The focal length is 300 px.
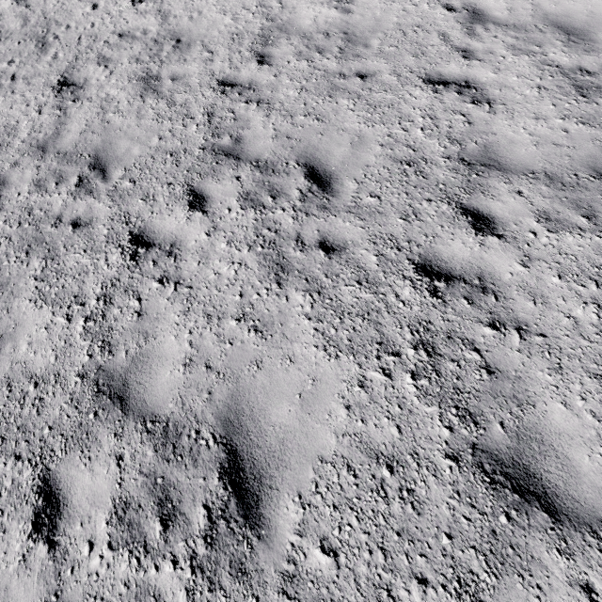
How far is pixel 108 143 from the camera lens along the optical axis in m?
5.88

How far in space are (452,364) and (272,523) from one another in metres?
2.30

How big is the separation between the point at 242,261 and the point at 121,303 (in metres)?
1.69

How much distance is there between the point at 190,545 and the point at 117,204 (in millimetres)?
4887

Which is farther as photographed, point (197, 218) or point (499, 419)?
point (197, 218)

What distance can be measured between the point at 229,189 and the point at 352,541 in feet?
15.5

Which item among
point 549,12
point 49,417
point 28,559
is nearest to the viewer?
point 28,559

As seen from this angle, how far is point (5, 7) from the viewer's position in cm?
923

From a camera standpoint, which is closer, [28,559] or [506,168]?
[28,559]

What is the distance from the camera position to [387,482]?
2705 millimetres

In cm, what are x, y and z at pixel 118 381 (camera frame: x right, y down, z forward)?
(-213, 94, 350)

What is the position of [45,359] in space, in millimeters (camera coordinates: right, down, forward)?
(-3197, 736, 3768)

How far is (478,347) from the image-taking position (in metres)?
3.18

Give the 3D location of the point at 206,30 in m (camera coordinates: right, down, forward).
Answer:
(-2.36, -6.74, 7.50)

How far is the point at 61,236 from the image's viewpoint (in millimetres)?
4801

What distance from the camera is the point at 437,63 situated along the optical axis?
5738 millimetres

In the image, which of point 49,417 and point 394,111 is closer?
point 49,417

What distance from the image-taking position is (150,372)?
138 inches

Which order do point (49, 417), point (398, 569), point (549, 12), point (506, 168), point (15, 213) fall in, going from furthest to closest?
point (549, 12) → point (15, 213) → point (506, 168) → point (49, 417) → point (398, 569)

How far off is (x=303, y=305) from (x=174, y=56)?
7397 mm

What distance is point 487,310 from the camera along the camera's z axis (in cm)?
337

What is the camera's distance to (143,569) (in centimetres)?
263

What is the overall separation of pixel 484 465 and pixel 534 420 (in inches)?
25.5
